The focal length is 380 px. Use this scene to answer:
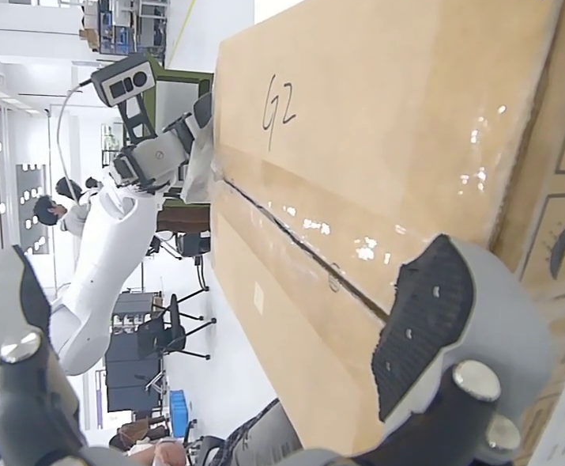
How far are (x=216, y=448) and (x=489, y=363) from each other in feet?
4.12

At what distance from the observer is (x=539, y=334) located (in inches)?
3.13

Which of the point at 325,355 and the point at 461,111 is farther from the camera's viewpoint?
the point at 325,355

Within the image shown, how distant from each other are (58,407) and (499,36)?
0.13 m

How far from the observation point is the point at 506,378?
0.256 feet

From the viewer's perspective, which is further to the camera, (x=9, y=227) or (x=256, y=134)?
(x=9, y=227)

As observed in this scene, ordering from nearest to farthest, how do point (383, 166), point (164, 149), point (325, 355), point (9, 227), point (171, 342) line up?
1. point (383, 166)
2. point (325, 355)
3. point (164, 149)
4. point (171, 342)
5. point (9, 227)

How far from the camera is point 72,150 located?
5856 millimetres

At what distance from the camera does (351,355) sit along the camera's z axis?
166 mm

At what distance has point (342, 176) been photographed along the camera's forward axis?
158mm

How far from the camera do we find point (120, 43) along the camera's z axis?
5.37 m

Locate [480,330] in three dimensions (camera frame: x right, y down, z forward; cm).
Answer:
(3.7, 1.9, 7.8)

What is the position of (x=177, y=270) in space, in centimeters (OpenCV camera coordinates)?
(-128.1, 46.9, 432.8)

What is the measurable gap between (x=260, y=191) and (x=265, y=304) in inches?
2.99

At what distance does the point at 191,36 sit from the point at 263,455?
438.5 cm

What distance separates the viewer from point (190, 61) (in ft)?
13.94

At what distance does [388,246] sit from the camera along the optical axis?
136mm

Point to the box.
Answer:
[386, 109]
